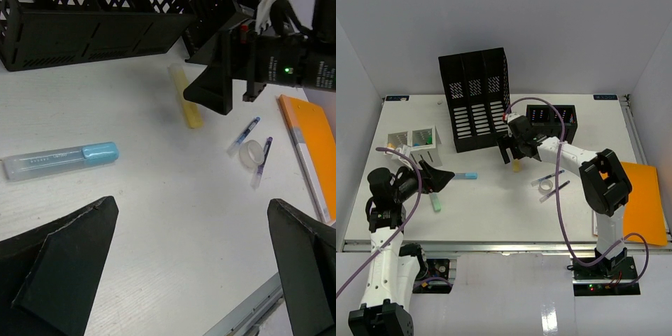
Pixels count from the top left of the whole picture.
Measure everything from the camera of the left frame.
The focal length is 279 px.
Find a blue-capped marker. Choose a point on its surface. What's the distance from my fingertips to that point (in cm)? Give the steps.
Where the fingertips would meet: pixel (190, 204), depth ≈ 14.9 cm
Blue-capped marker: pixel (59, 160), depth ≈ 29.4 cm
Ahead = object depth − fingertip depth = 29.4 − 14.9 = 14.5 cm
Right of the fingertips ≈ -14.5 cm
Down from the fingertips ≈ -3.0 cm
Distance = √(ahead² + right² + down²) = √(14.5² + (-14.5)² + (-3.0)²) = 20.7 cm
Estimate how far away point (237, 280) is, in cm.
41.1
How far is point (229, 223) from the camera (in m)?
0.44
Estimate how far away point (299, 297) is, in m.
0.10
